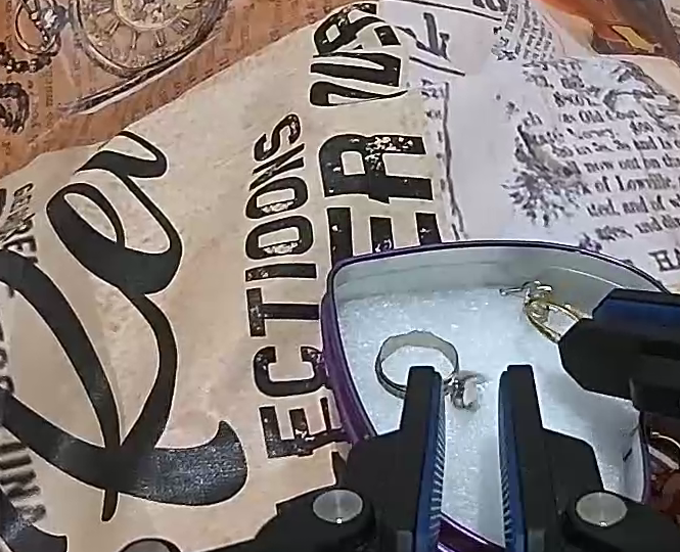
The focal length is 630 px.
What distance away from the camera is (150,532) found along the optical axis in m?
0.160

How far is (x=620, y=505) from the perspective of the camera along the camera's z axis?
0.245 ft

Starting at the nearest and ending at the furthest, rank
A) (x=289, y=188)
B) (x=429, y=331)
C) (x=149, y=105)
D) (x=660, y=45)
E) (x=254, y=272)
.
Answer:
(x=429, y=331), (x=254, y=272), (x=289, y=188), (x=149, y=105), (x=660, y=45)

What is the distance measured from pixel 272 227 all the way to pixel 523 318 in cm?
8.8

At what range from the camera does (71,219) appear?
8.80 inches

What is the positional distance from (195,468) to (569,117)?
208 millimetres

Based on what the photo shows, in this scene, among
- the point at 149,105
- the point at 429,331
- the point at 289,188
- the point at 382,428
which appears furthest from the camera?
the point at 149,105

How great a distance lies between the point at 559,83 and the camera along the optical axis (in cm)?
26.7

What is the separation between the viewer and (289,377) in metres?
0.188

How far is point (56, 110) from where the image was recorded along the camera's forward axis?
392 millimetres

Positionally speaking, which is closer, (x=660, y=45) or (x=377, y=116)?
(x=377, y=116)

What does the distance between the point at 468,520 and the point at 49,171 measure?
0.312 m

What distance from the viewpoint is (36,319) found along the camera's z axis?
0.646 ft

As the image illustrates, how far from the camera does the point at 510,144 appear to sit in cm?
24.6

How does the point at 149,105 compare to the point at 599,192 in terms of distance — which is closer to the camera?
the point at 599,192

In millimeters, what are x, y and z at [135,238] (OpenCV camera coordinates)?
(-80, -13, 234)

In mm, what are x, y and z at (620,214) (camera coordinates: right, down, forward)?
(108, -24, 226)

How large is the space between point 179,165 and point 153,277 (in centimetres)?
5.8

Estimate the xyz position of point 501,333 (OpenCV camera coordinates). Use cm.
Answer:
(4.4, 1.6, 16.9)

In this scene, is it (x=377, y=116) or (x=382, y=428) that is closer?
(x=382, y=428)

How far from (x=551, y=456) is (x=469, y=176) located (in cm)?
16.1

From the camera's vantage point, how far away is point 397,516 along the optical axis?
0.081 metres

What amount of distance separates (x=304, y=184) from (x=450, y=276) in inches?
2.74
